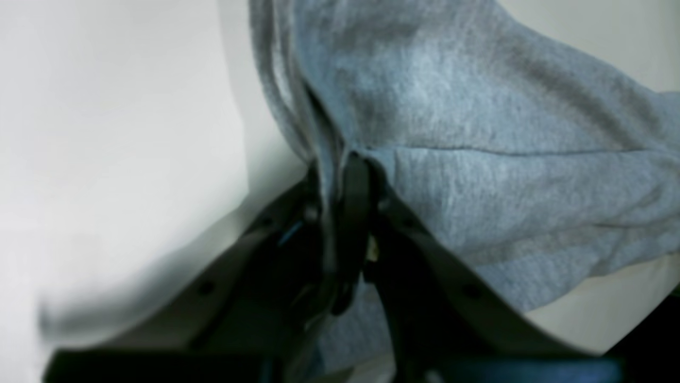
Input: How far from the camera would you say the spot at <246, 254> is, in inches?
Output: 2.9 inches
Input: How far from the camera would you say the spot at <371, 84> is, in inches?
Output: 4.9 inches
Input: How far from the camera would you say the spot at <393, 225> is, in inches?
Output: 3.4 inches
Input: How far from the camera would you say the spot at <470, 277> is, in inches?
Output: 2.7 inches
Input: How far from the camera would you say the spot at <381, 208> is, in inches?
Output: 3.7 inches
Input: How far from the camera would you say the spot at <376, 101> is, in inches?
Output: 5.0 inches
